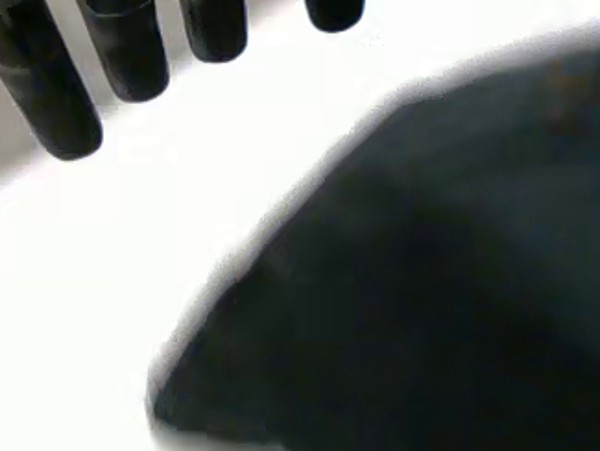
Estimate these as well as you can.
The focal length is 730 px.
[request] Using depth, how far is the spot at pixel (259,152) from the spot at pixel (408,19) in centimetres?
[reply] 16.8 cm.
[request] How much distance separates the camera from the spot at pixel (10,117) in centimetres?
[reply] 66.1 cm.
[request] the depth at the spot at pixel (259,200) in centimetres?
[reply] 39.6 cm.
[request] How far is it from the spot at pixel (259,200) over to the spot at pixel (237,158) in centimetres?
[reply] 6.7 cm.
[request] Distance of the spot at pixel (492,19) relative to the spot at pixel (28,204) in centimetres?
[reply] 35.0 cm.
